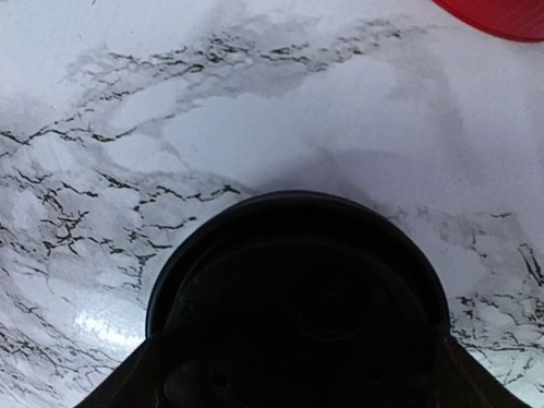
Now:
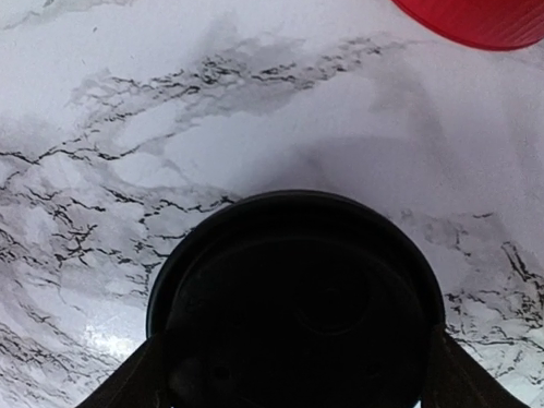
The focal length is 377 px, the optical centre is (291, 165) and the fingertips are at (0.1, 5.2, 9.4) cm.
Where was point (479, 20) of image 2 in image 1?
[506, 7]
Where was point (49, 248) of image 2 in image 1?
[37, 234]
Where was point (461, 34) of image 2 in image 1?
[485, 21]
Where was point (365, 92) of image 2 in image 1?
[383, 77]
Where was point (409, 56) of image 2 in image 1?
[430, 41]
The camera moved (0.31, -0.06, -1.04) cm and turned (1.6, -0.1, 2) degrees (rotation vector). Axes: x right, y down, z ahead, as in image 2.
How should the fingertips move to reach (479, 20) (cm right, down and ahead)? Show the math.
Same point in image 1: (506, 7)
Lens distortion: too large to triangulate
Estimated depth ≈ 11.1 cm
Right of the camera ≈ 6.4 cm
Down from the camera ≈ -5.0 cm
From the fingertips = (right, down, depth) − fingertips = (6.4, -5.0, 11.1) − (0.1, 5.2, 9.4) = (6.3, -10.2, 1.7) cm
Between the fingers? no
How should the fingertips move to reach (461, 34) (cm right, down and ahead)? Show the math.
Same point in image 1: (485, 21)
Lens distortion: too large to triangulate
Estimated depth ≈ 12.4 cm
Right of the camera ≈ 6.3 cm
Down from the camera ≈ -4.9 cm
From the fingertips = (right, down, depth) − fingertips = (6.3, -4.9, 12.4) − (0.1, 5.2, 9.4) = (6.2, -10.1, 3.0) cm
Between the fingers? no
